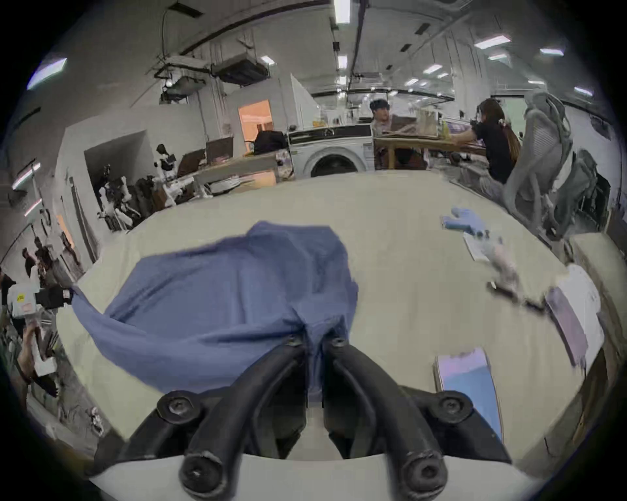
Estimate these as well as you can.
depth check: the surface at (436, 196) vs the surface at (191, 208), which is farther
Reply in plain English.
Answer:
Depth comparison of the surface at (436, 196) and the surface at (191, 208): the farther is the surface at (191, 208).
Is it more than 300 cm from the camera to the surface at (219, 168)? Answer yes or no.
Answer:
no
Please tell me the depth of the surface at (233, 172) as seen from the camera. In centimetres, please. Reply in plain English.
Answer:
The scene depth at the surface at (233, 172) is 118.0 cm.
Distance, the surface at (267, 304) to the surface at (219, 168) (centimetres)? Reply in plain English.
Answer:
Going straight from the surface at (267, 304) to the surface at (219, 168) covers 119.7 cm.
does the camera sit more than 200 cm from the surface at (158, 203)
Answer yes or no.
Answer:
yes
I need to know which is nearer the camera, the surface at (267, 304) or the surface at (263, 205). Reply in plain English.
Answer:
The nearer to the camera, of the surface at (267, 304) and the surface at (263, 205), is the surface at (267, 304).
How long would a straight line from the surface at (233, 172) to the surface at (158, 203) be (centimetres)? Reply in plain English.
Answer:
The estimated distance from the surface at (158, 203) to the surface at (233, 172) is 411.3 cm.
